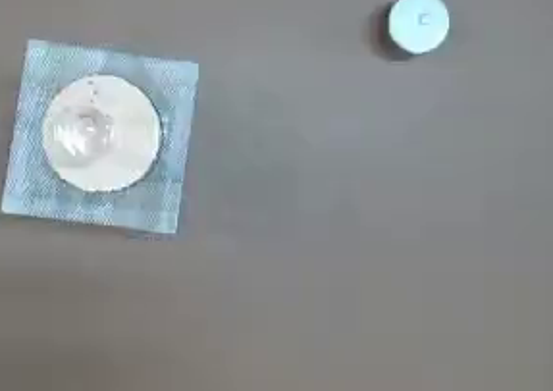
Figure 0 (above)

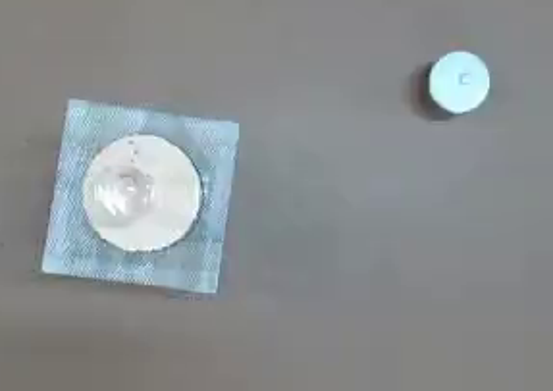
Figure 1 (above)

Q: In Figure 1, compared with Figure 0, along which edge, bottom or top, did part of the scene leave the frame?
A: Bottom.
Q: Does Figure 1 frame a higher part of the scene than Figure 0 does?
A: Yes.
